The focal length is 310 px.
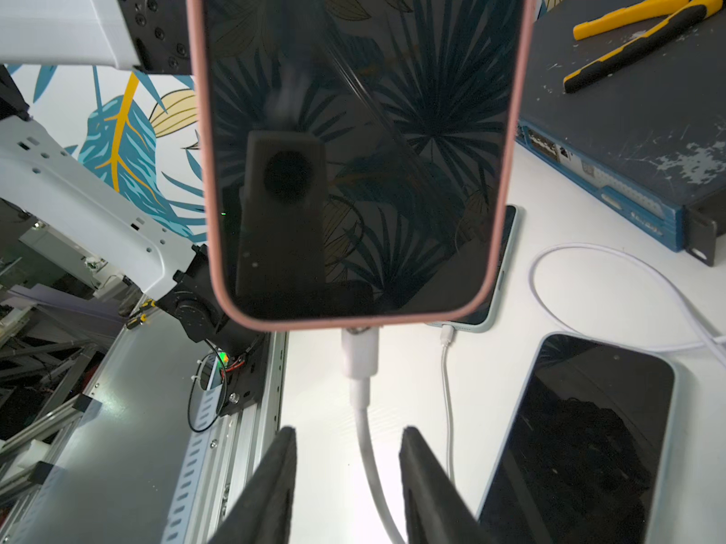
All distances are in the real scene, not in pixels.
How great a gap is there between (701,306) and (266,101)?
294 mm

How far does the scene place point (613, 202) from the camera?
284 millimetres

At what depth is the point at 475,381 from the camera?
0.26 meters

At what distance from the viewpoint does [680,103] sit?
0.870ft

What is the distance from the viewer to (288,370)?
1.251 ft

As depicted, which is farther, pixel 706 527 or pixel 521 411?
pixel 521 411

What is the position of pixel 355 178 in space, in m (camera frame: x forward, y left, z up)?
(0.069, 0.002, 0.020)

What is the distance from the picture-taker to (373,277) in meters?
0.08

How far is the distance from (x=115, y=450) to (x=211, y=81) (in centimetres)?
62.4

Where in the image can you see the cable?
(370,452)

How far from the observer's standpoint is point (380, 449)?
0.26 m

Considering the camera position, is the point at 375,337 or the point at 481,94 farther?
the point at 375,337

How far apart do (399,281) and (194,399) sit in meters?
0.48

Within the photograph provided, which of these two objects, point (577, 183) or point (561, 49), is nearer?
point (577, 183)

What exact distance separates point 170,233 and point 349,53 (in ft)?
1.21

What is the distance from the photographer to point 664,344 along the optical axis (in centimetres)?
21.3

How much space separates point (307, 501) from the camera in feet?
0.88

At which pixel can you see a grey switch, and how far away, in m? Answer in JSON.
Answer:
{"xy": [672, 141], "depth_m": 0.249}

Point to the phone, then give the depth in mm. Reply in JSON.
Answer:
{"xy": [357, 155], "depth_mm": 68}

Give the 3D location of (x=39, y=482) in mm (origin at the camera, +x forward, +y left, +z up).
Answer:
(510, 570, -346)
